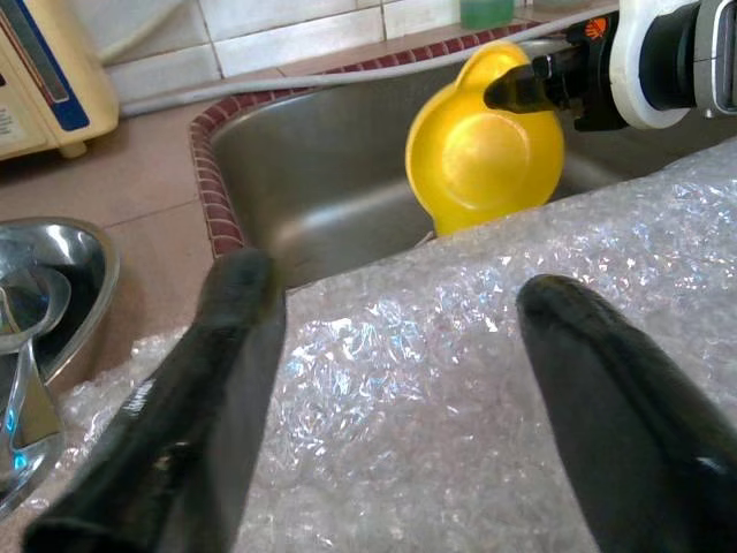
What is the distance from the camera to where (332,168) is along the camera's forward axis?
49.7 centimetres

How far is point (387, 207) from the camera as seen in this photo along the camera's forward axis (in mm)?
524

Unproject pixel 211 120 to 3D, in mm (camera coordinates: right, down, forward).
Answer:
(-140, -138, 410)

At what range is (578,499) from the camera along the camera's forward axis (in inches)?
3.05

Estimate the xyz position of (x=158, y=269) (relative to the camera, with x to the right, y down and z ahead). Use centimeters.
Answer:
(-10.7, -0.3, 23.6)

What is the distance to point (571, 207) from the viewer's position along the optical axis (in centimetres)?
16.5

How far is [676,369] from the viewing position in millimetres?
67

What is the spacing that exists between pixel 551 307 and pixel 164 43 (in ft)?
1.635

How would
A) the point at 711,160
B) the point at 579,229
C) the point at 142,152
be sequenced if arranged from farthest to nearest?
the point at 142,152 → the point at 711,160 → the point at 579,229

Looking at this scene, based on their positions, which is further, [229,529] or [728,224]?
[728,224]

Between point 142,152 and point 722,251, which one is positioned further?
point 142,152

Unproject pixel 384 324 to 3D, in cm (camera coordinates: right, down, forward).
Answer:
(0.4, 1.4, 13.5)

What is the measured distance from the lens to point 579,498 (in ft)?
0.253

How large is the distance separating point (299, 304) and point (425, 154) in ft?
0.754

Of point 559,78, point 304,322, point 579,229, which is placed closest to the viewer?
point 304,322

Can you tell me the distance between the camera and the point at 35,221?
221 mm

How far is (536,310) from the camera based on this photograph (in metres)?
0.098

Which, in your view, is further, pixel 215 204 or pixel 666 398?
pixel 215 204

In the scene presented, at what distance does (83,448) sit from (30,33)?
301 mm

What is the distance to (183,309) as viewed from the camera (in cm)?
20.8

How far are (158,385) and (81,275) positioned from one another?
0.592 ft

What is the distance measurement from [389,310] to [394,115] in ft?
1.311

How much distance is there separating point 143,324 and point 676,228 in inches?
8.30
